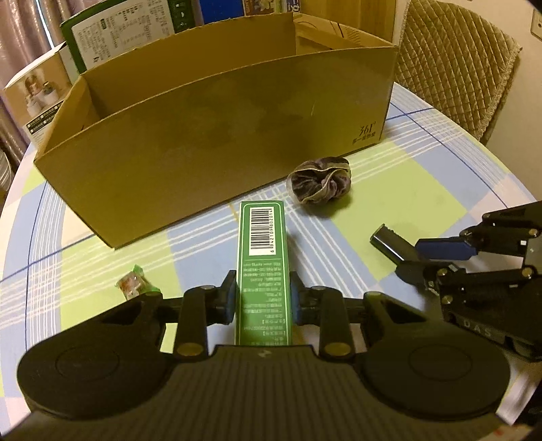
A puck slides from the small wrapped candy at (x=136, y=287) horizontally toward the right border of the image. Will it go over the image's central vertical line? yes
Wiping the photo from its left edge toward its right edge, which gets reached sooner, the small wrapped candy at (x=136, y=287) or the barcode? the small wrapped candy
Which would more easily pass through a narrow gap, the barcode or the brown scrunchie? the barcode
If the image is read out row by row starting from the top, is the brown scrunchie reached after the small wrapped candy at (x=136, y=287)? no
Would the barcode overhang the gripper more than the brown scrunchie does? no
